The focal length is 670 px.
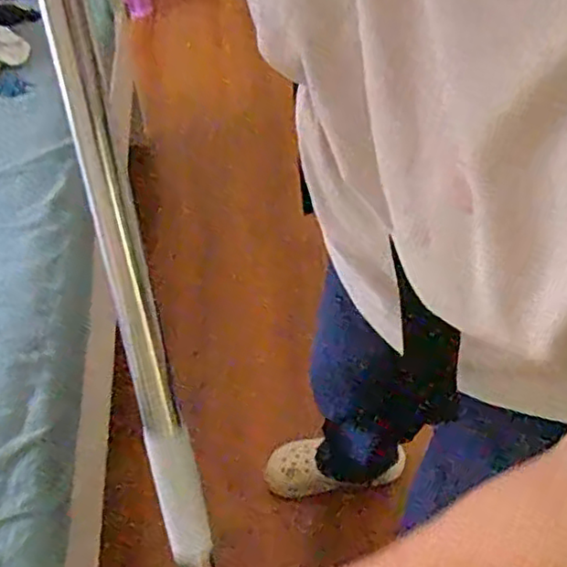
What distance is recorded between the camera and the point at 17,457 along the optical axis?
0.745m

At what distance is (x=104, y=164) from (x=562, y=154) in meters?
0.253

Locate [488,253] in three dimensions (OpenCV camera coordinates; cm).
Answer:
(7.1, -0.9, 23.6)

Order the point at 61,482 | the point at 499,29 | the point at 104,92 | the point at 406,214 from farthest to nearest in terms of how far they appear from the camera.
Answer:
the point at 61,482
the point at 104,92
the point at 406,214
the point at 499,29

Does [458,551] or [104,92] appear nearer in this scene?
[458,551]

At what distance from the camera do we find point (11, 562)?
0.653 metres

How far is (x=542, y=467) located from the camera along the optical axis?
32.6 centimetres

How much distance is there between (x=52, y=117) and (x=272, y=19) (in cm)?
106.7

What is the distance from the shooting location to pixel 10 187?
1.085 m

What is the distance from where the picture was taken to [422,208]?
0.258 m

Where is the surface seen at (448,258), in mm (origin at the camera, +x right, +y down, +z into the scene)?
(62, -8, 259)

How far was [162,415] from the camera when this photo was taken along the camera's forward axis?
0.402m

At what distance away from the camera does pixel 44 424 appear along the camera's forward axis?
77.8 cm

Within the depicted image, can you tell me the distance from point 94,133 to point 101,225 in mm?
48

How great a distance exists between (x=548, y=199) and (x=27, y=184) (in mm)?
1029

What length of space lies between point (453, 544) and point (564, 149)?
230 mm

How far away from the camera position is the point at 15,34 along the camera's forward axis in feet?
4.612

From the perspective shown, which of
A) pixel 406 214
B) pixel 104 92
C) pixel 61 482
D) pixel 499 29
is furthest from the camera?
pixel 61 482

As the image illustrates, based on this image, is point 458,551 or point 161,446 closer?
point 458,551

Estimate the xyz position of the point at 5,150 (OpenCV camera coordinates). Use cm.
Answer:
(-47.6, -21.9, 117.4)

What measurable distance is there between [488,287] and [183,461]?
0.792ft

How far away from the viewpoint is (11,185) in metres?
1.083

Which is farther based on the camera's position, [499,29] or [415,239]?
[415,239]
